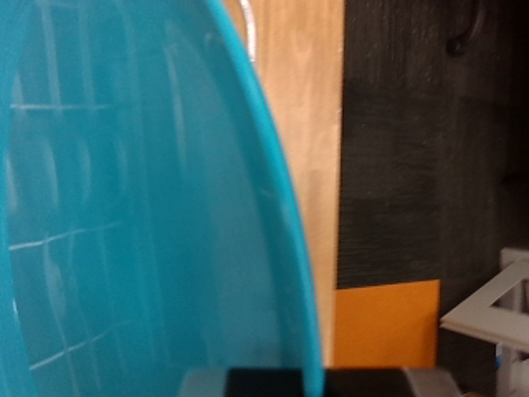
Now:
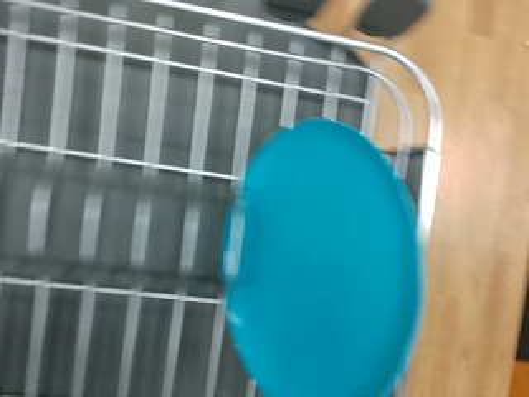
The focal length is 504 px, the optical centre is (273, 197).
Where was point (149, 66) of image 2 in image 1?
out of view
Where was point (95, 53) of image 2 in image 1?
out of view
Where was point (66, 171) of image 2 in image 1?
out of view
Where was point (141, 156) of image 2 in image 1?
out of view
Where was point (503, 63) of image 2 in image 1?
out of view
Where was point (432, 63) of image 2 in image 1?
out of view
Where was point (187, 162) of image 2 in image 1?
out of view
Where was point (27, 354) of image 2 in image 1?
out of view
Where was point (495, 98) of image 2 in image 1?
[290, 24]
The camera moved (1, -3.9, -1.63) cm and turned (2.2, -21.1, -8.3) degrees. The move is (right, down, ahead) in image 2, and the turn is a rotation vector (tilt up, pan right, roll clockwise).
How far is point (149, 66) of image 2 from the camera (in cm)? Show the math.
In image 1: out of view, so can't triangulate
Estimated depth: about 36.7 cm
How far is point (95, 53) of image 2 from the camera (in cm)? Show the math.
In image 1: out of view, so can't triangulate
Estimated depth: about 36.1 cm
